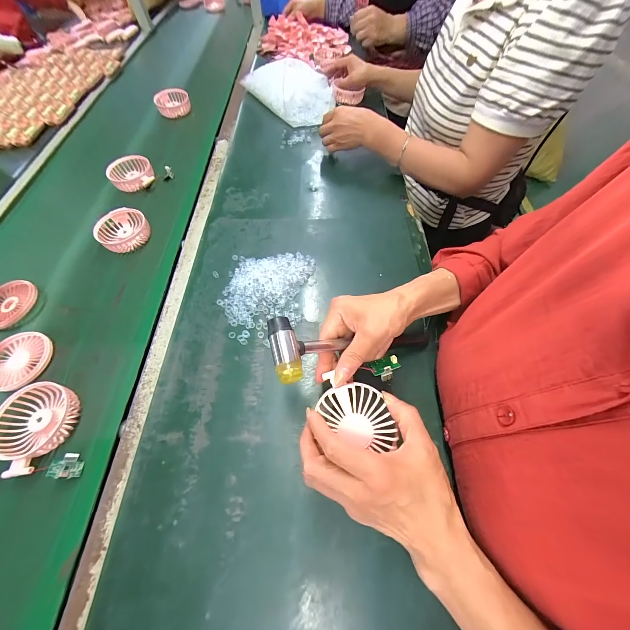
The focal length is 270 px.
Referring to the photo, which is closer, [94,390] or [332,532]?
[332,532]

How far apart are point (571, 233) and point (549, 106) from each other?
0.32 meters

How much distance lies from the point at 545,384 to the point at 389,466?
13.5cm

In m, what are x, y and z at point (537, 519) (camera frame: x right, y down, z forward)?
(0.162, 0.150, 0.195)

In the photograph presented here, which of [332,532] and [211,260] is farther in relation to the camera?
[211,260]

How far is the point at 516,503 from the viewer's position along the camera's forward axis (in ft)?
0.68

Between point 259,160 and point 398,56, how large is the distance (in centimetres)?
64.8

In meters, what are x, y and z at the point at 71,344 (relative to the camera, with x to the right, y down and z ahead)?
(-0.376, 0.046, 0.411)

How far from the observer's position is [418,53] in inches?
31.14

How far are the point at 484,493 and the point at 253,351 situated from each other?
30.0 centimetres

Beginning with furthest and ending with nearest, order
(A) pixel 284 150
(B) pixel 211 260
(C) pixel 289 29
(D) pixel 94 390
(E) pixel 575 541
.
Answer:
(C) pixel 289 29 → (A) pixel 284 150 → (B) pixel 211 260 → (D) pixel 94 390 → (E) pixel 575 541

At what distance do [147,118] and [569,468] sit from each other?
1436 mm

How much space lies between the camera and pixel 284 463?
31.6 cm

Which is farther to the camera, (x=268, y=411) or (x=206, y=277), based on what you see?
(x=206, y=277)

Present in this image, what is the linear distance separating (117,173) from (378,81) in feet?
2.21

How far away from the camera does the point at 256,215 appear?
0.52m

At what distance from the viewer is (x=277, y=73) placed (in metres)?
0.71

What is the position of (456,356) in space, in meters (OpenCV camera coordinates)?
(0.161, 0.047, 0.301)

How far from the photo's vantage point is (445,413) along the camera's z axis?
0.30 metres

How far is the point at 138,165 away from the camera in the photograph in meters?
0.59

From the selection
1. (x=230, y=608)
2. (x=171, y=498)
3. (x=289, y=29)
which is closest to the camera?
(x=230, y=608)

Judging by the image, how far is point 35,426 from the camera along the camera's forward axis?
0.33 metres

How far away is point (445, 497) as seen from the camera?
0.21 metres
